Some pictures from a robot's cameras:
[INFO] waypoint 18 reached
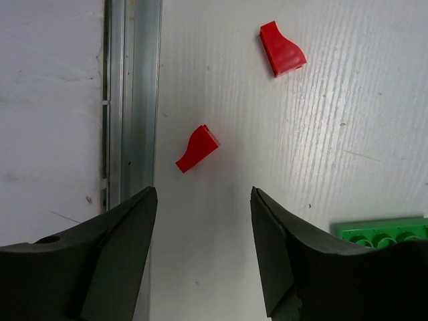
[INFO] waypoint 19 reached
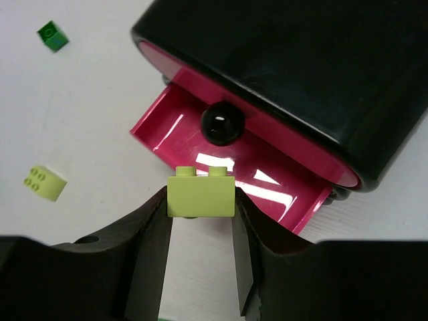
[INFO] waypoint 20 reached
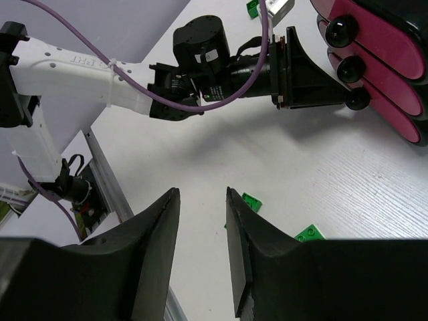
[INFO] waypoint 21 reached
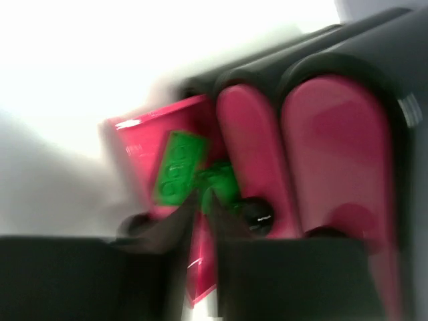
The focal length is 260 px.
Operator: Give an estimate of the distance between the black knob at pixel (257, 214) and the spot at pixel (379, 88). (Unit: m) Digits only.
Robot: 0.106
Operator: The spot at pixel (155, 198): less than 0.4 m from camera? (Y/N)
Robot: Y
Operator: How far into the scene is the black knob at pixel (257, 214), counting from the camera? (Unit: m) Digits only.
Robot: 0.176
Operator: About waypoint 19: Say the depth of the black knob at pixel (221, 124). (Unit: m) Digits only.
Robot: 0.170
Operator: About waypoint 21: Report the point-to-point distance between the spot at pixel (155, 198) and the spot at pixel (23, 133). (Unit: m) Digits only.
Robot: 0.105
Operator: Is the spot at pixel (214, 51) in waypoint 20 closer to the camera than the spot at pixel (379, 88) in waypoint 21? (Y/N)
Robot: N
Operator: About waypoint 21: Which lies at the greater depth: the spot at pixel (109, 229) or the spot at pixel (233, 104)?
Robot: spot at pixel (109, 229)
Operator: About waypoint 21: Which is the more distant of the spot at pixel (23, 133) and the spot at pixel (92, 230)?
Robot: spot at pixel (92, 230)
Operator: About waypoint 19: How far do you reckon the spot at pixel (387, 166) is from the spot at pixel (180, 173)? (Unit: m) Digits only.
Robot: 0.113
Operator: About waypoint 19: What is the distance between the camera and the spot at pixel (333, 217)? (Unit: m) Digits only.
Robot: 0.289
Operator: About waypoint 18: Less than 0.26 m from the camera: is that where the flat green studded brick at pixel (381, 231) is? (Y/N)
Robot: Y
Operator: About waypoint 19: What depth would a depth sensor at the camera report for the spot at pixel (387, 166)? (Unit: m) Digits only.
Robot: 0.144
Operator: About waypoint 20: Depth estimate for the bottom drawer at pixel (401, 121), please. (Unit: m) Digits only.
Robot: 0.297
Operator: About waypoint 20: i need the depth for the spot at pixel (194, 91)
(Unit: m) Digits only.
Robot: 0.385
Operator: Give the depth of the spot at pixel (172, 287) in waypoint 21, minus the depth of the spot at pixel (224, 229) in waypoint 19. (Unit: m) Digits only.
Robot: -0.248
